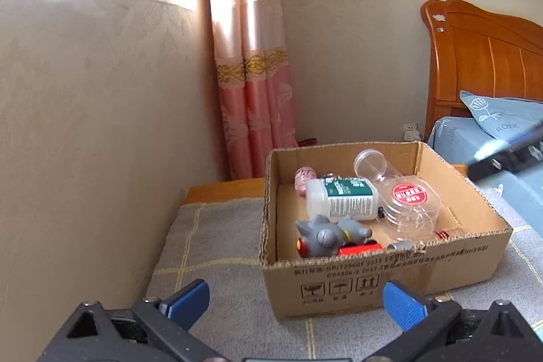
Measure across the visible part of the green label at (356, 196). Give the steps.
Actual size ~ 5.3 cm
Edge pixels: (327, 197), (372, 196)
Apparent size = sqrt((372 - 327)**2 + (197 - 196)**2) = 45 px
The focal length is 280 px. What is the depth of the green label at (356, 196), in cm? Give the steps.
Depth = focal length * actual size / apparent size = 280 * 5.3 / 45 = 33.0 cm
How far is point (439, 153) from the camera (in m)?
1.157
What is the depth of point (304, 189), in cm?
38.8
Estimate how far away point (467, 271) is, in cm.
24.0
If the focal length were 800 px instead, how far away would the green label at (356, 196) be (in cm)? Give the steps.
Depth = focal length * actual size / apparent size = 800 * 5.3 / 45 = 94.2 cm
